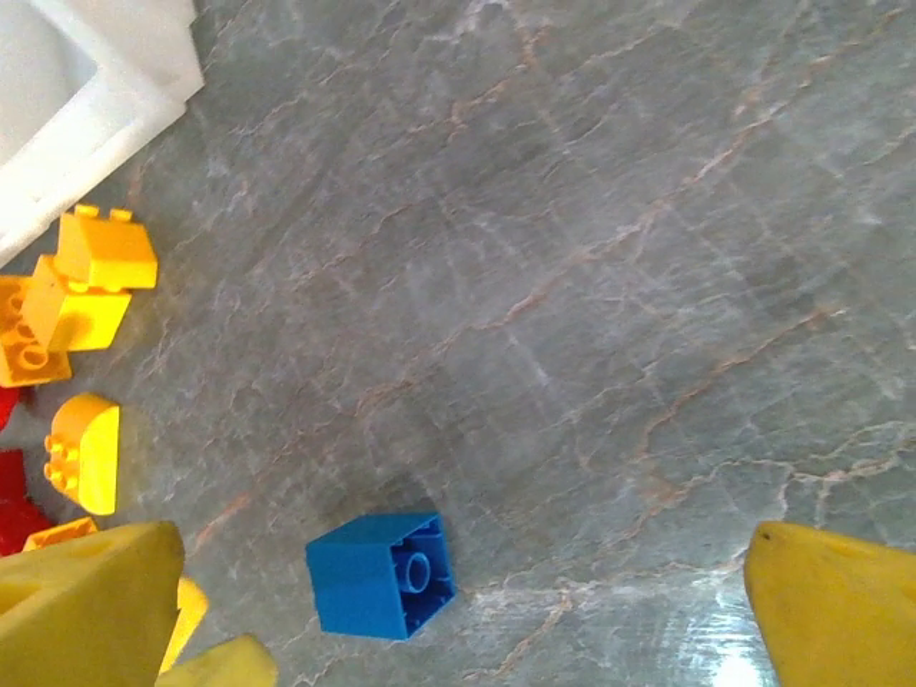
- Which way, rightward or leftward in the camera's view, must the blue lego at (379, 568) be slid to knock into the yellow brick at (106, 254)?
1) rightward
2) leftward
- 2
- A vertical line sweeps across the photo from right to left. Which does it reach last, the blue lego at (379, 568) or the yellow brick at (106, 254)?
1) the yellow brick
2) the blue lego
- 1
